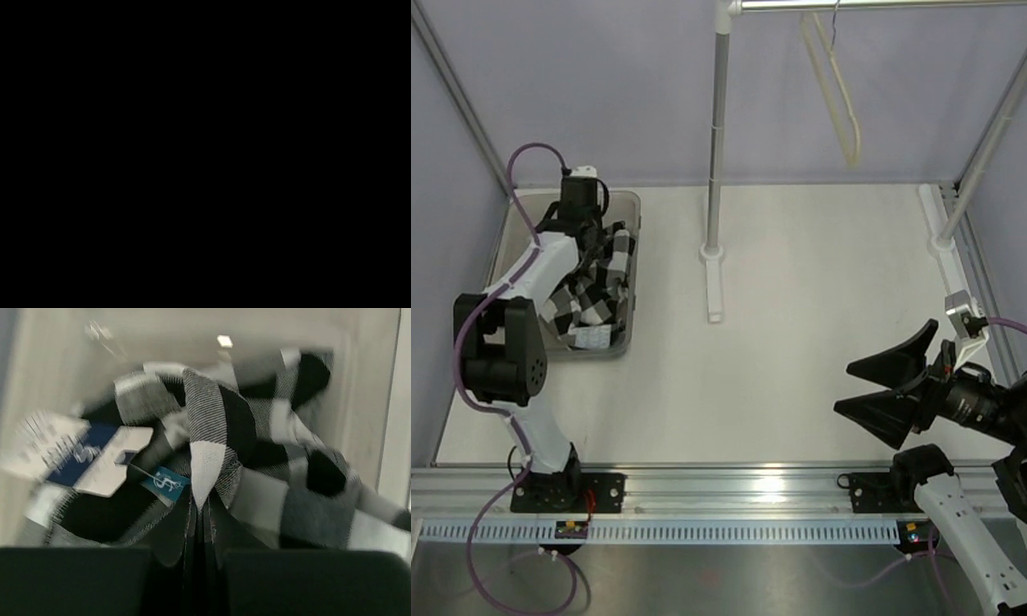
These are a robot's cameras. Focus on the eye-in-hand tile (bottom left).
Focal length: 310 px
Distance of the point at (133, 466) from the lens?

0.166 m.

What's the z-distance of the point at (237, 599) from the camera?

0.033 m.

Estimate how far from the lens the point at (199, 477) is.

0.122 m.

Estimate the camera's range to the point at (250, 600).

0.032 m.

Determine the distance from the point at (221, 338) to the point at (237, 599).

0.280 m.

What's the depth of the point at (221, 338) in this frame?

0.282 m.

